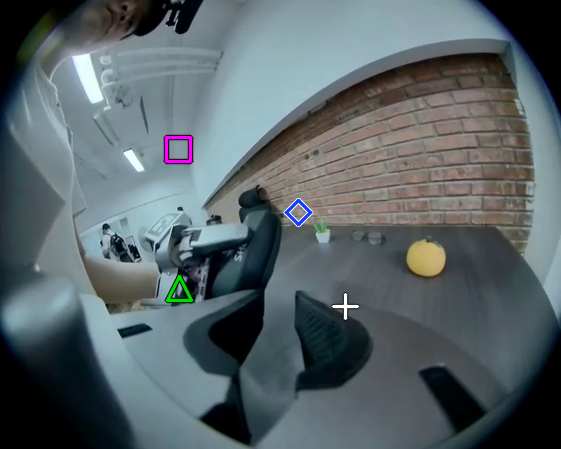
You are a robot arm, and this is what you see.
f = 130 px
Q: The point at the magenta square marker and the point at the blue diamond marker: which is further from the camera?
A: point at the magenta square marker
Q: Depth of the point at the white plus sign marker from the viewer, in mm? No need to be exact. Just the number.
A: 240
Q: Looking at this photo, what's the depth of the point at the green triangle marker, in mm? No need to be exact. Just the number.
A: 136
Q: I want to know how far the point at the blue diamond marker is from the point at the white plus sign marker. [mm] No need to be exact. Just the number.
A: 771
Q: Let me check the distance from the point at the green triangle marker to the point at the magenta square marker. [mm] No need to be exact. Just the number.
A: 4372
